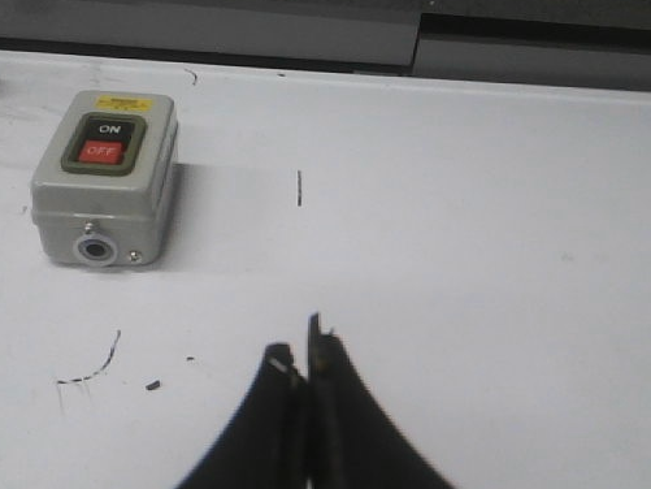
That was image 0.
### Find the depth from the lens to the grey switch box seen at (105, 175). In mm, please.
294 millimetres

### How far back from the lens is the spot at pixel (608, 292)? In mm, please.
347 millimetres

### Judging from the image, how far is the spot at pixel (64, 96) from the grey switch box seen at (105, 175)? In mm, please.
188 millimetres

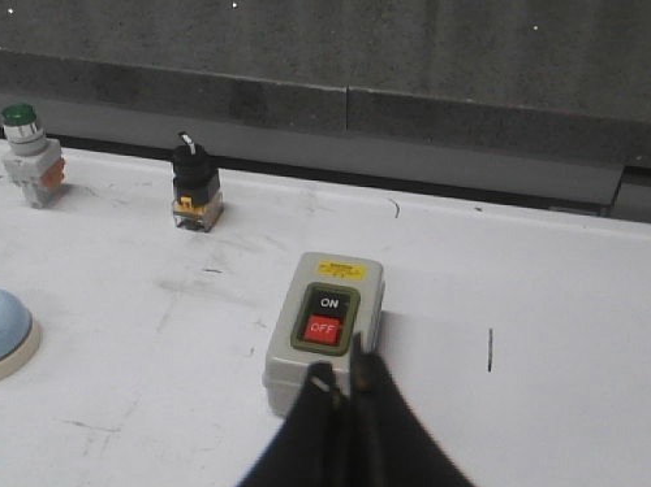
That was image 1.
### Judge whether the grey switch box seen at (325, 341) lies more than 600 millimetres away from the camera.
Nope

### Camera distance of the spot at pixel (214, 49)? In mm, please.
555 millimetres

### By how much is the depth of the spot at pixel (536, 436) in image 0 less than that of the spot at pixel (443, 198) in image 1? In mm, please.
280 millimetres

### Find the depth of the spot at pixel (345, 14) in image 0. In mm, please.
494 millimetres

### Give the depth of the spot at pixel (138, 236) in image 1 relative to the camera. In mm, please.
510 millimetres

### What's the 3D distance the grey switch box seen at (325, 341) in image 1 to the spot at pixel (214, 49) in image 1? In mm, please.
314 millimetres

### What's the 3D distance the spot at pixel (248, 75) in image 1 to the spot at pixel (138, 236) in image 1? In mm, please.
156 millimetres

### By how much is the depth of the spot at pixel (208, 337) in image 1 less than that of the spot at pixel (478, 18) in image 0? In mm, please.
76 millimetres

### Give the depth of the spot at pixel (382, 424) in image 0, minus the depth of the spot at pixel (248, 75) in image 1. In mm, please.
-433 millimetres

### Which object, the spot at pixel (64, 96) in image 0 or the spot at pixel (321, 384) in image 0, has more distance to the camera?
The spot at pixel (64, 96) in image 0

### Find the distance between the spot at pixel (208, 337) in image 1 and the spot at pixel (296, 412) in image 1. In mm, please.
348 millimetres

